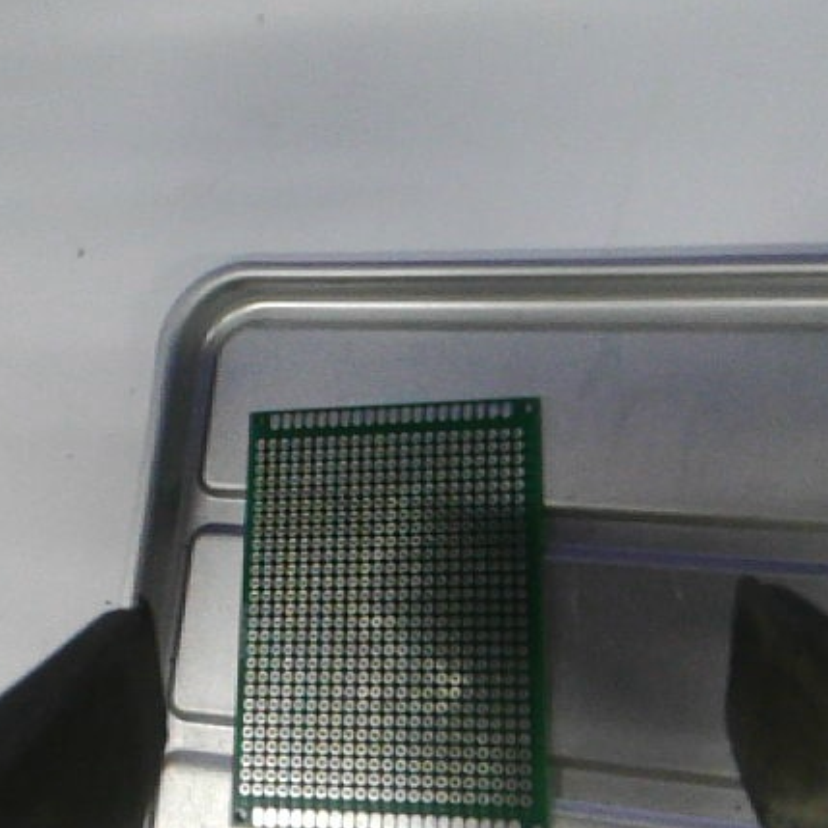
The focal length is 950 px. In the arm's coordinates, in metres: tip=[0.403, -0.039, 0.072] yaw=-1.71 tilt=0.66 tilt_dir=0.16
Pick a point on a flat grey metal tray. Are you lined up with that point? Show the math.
Flat grey metal tray: pixel (585, 288)
Where the gripper would land if it went straight down: (525, 666)
Error right in the picture ≈ 0.015 m
Error up in the picture ≈ 0.073 m
Picture right, in the arm's axes = (cos(yaw), sin(yaw)) = (cos(-1.71), sin(-1.71)) = (-0.139, -0.990)
Picture up, in the arm's axes = (-sin(yaw), cos(yaw)) = (0.990, -0.139)
Move = error right · picture right + error up · picture up = 0.015 · (-0.139, -0.990) + 0.073 · (0.990, -0.139) = (0.070, -0.025) m
Target = tip + move = (0.403, -0.039) + (0.070, -0.025) = (0.473, -0.064) m
Length of the move = √(0.070² + (-0.025)²) = 0.074 m
Lined up (within 0.02 m)? 0.074 ≥ 0.02, so no
